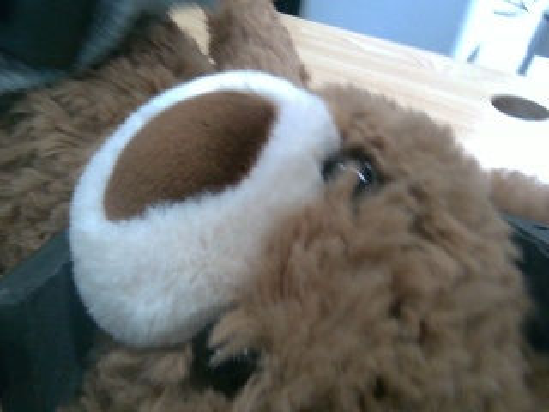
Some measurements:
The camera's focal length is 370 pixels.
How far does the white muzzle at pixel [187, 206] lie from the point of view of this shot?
about 0.079 m

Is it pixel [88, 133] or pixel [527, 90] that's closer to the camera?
pixel [88, 133]

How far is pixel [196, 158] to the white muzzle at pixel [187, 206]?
about 0.012 m

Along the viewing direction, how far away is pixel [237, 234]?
about 0.072 m

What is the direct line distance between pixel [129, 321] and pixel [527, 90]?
about 0.432 m

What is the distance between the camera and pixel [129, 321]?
about 0.067 m

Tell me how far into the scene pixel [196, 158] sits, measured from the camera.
about 0.073 m

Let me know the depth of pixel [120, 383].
about 0.066 m

